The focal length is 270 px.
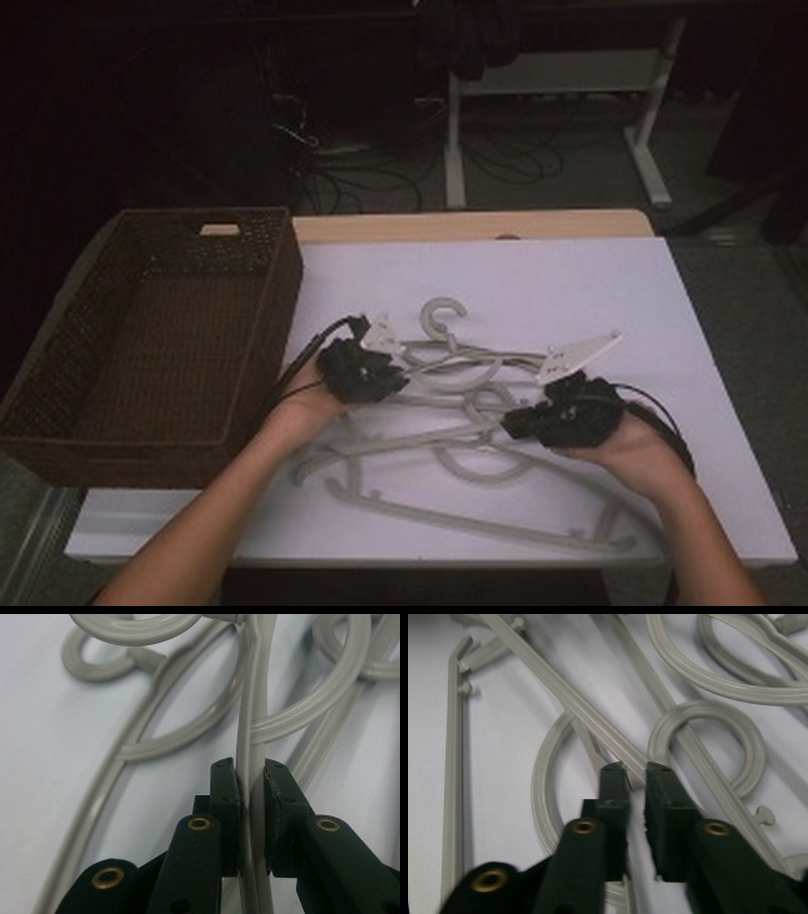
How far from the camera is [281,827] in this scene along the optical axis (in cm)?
7.3

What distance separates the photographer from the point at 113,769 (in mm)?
153

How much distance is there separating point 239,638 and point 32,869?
0.176 metres

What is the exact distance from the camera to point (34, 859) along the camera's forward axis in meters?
0.150

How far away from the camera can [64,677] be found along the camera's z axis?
19.4 centimetres

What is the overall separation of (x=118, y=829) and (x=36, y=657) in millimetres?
150

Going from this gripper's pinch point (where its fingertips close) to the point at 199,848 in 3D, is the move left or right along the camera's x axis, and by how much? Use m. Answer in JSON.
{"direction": "left", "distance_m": 0.020}

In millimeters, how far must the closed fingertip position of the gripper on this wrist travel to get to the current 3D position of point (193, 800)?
40

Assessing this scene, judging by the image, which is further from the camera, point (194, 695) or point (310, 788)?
point (194, 695)

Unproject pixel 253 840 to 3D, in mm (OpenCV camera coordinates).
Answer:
(17, 25, 87)

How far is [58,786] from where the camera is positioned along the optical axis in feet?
0.535

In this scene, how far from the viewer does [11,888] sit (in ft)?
0.484

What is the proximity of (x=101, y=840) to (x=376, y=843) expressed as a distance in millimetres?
135

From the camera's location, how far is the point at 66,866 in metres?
0.141

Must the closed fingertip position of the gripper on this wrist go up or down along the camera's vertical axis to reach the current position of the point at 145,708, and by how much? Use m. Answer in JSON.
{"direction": "up", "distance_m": 0.039}

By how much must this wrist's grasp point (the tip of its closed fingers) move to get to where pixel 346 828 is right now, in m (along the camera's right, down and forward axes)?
(0.018, 0.010, -0.046)

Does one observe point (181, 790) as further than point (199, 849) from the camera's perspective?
Yes

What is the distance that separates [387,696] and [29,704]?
223mm

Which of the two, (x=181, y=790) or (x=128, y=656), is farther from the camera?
(x=128, y=656)

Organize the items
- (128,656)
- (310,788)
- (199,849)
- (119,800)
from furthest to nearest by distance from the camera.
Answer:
(128,656) → (119,800) → (310,788) → (199,849)

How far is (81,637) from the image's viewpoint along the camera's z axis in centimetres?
19.9

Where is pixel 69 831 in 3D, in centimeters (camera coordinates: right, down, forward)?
(-6.8, 3.5, 14.6)

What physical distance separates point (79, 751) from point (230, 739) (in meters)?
0.092

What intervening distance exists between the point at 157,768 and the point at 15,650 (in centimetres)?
15.8

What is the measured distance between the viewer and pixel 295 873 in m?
0.074

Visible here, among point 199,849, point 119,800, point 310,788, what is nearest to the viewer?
point 199,849

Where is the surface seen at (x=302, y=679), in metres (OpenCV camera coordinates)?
(0.060, -0.049, 0.152)
